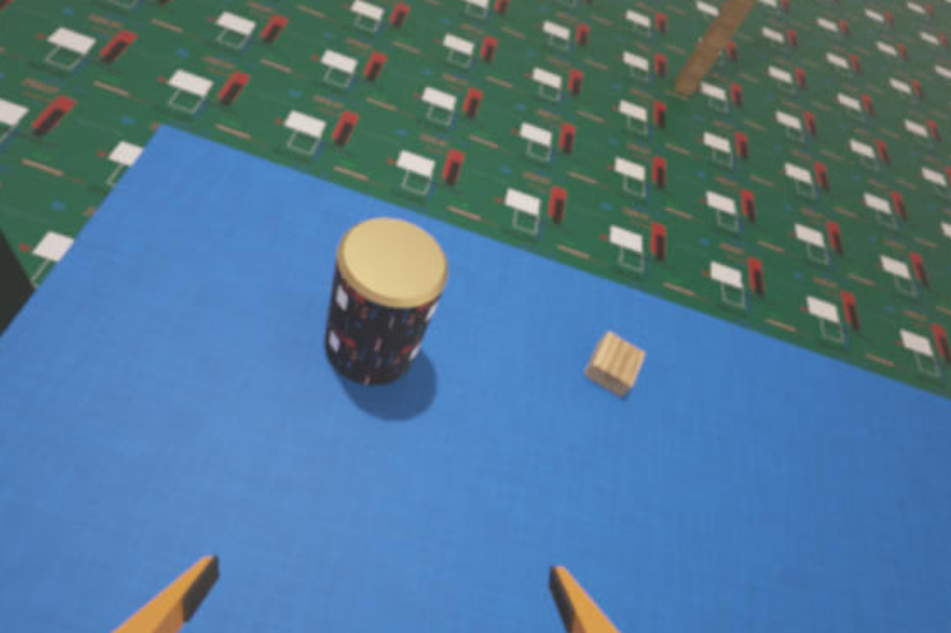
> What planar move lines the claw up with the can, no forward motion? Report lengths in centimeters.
1.5 left, then 6.9 up
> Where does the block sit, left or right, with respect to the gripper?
right
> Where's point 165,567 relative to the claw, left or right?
left
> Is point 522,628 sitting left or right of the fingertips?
right
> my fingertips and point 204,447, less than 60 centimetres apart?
yes
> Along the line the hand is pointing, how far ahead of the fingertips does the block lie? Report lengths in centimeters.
33.4
